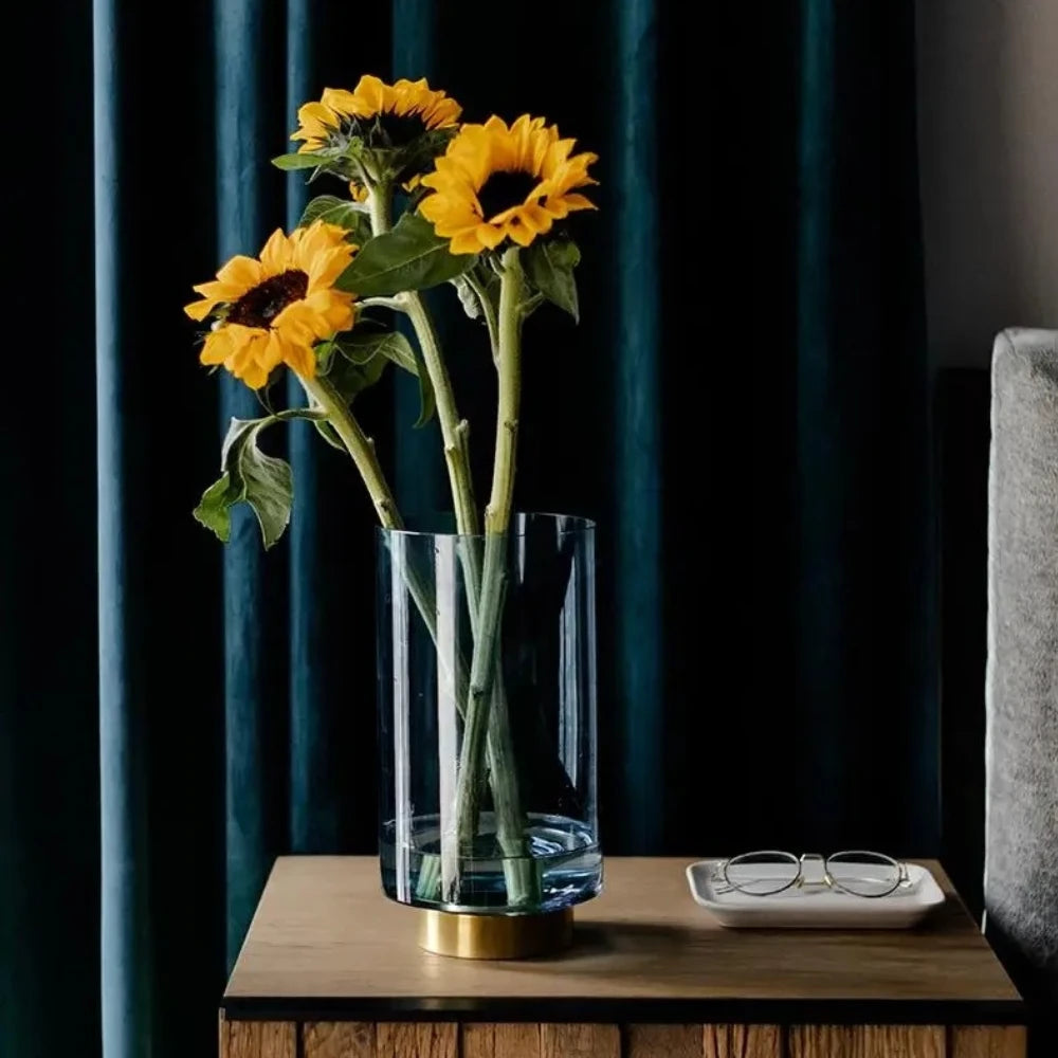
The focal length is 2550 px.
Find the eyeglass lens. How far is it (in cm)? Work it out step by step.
Location: (762, 872)
Endpoints: (724, 875), (800, 870)
Span in pixels = √((800 − 724)² + (875 − 870)²) = 76 px
Actual span ≈ 5.5 cm
Distance = focal length × actual span / span in pixels = 2550 × 5.5 / 76 = 184.5 cm
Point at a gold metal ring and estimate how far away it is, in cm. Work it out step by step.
Location: (495, 934)
Endpoints: (419, 934), (572, 933)
Span in pixels = √((572 − 419)² + (934 − 933)²) = 153 px
Actual span ≈ 10.1 cm
Distance = focal length × actual span / span in pixels = 2550 × 10.1 / 153 = 168.3 cm
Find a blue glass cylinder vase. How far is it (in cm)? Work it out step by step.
Location: (488, 717)
Endpoints: (488, 536), (491, 914)
Span in pixels = √((491 − 488)² + (914 − 536)²) = 378 px
Actual span ≈ 24.6 cm
Distance = focal length × actual span / span in pixels = 2550 × 24.6 / 378 = 166.0 cm
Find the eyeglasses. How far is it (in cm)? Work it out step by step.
Location: (814, 873)
Endpoints: (716, 871), (907, 873)
Span in pixels = √((907 − 716)² + (873 − 871)²) = 191 px
Actual span ≈ 13.7 cm
Distance = focal length × actual span / span in pixels = 2550 × 13.7 / 191 = 182.9 cm
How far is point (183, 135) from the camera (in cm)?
194.0
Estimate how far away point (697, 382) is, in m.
1.93
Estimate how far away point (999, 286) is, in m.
1.98
